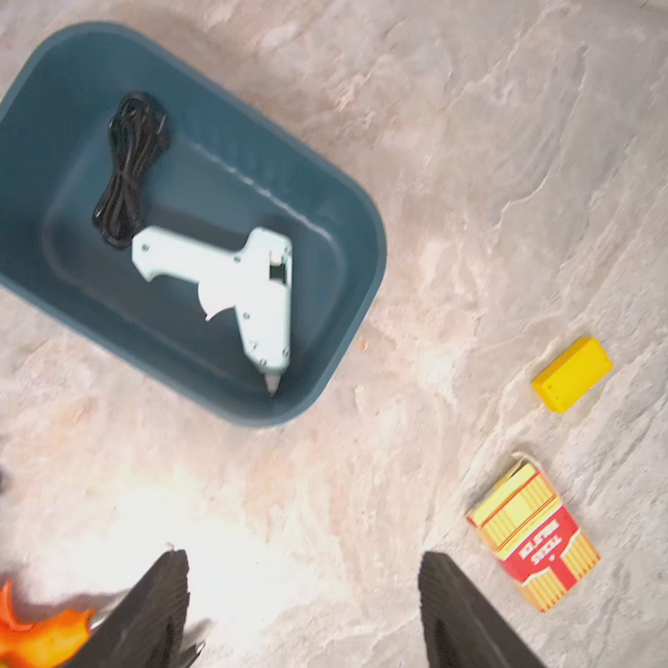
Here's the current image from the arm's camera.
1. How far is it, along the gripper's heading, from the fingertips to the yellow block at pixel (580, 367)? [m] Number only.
0.216
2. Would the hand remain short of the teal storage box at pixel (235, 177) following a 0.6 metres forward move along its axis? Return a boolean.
false
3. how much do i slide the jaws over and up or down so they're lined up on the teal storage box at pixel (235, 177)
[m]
0.058 to the left / 0.071 up
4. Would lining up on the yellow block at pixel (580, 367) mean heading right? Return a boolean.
true
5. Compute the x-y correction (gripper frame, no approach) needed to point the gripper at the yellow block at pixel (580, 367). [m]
0.232 to the right / 0.063 down
